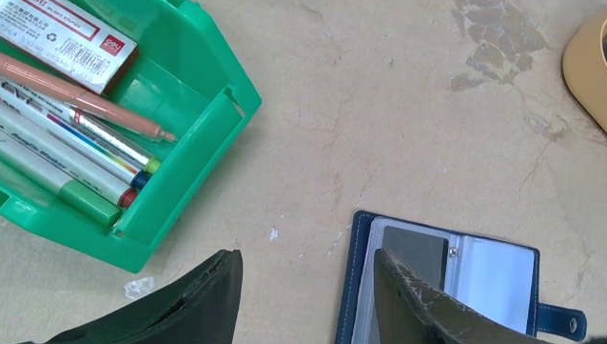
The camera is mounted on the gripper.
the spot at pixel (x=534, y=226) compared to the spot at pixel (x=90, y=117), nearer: The spot at pixel (x=90, y=117)
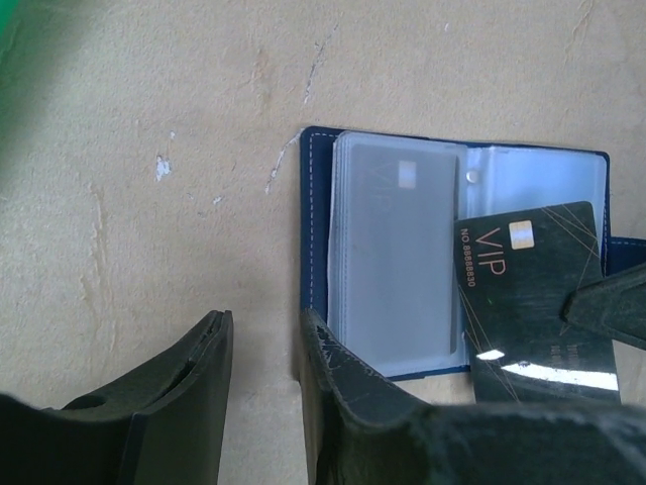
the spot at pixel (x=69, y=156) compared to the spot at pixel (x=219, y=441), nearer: The spot at pixel (x=219, y=441)
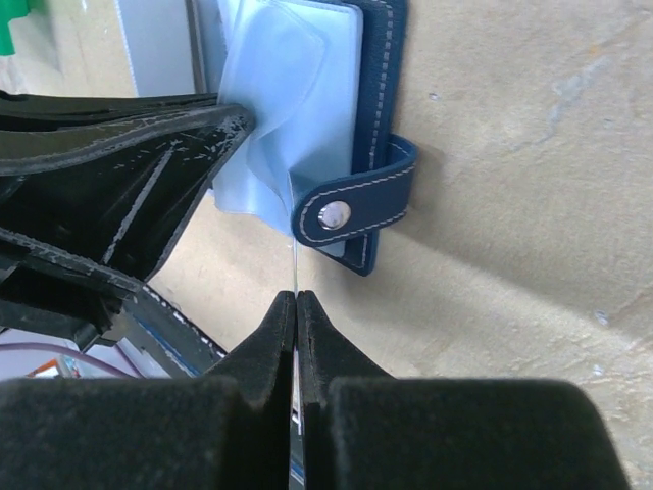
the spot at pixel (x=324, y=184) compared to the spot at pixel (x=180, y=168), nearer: The spot at pixel (x=324, y=184)
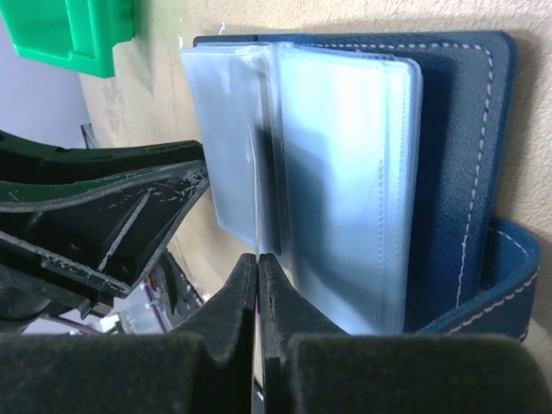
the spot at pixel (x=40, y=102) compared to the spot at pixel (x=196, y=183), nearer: The spot at pixel (x=196, y=183)
